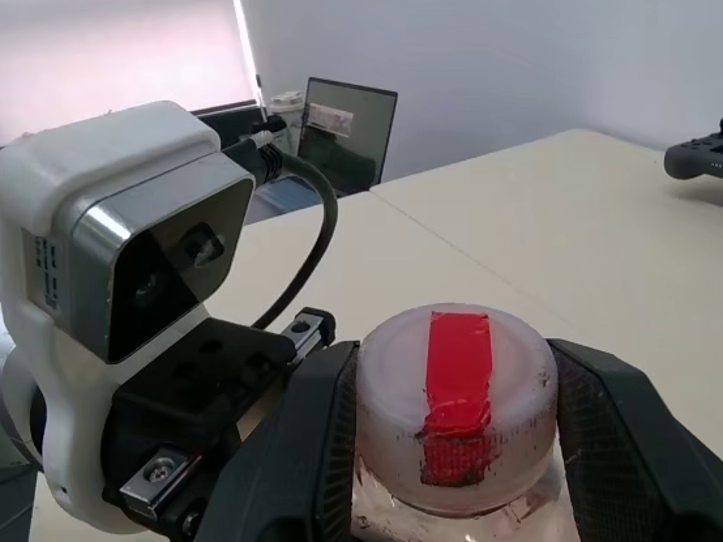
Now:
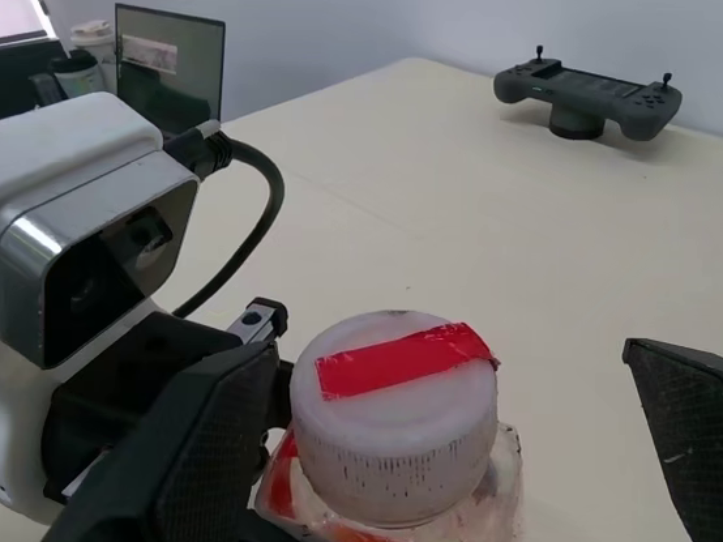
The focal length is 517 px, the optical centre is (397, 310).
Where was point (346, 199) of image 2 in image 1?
[487, 267]
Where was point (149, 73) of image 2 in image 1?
[327, 136]
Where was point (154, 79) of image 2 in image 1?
[331, 140]
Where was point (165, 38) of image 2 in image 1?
[344, 106]
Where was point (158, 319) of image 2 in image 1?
moved
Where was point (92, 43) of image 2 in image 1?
[285, 110]
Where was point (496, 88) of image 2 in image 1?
[667, 162]
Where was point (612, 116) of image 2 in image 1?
out of view
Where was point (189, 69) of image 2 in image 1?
[361, 133]
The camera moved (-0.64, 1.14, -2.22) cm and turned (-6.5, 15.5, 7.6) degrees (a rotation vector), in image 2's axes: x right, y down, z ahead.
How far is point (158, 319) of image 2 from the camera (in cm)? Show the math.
In image 1: it moved, so can't triangulate
Depth by eye ~ 15.2 cm
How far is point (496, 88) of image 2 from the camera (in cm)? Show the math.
In image 1: (667, 162)
Lens distortion: small
With the camera's turn undone = (667, 162) rotated by (6.5, -15.5, -7.6) degrees = (491, 89)
Shift in x = 491 - 496 = -5 px, too small to triangulate
Depth by eye ~ 63.7 cm
